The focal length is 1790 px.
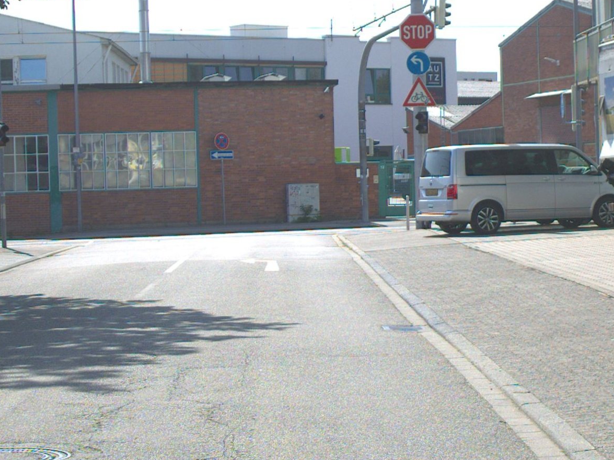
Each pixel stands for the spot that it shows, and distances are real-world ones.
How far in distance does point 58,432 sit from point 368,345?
230 inches

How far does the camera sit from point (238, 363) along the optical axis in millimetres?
14540

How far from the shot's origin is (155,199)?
63.1 meters

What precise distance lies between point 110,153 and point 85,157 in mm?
893

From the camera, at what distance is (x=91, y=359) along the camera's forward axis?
14861mm

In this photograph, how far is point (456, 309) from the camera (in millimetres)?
19429

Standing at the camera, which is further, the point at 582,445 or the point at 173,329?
the point at 173,329

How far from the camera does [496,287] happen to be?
22722 mm

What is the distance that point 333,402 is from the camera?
1199cm

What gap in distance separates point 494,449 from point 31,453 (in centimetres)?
254

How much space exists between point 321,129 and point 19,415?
5341cm

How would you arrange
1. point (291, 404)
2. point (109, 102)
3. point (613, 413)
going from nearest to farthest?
1. point (613, 413)
2. point (291, 404)
3. point (109, 102)

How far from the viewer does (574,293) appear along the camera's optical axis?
66.7 ft

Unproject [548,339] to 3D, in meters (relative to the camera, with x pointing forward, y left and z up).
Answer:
(15.67, -2.12, -0.95)

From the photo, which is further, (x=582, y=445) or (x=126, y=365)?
(x=126, y=365)

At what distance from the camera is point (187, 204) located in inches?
2498

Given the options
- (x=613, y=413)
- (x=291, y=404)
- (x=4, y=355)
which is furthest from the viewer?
(x=4, y=355)

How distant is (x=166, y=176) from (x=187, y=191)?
3.01ft

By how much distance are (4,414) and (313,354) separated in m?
4.46

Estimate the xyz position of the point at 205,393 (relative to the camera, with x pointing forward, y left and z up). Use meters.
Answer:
(12.43, 0.71, -1.13)

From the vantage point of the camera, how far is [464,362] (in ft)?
47.9

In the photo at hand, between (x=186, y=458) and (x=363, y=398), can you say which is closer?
(x=186, y=458)

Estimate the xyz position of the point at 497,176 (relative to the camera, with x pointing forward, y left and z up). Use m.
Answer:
(38.65, -4.12, 1.15)
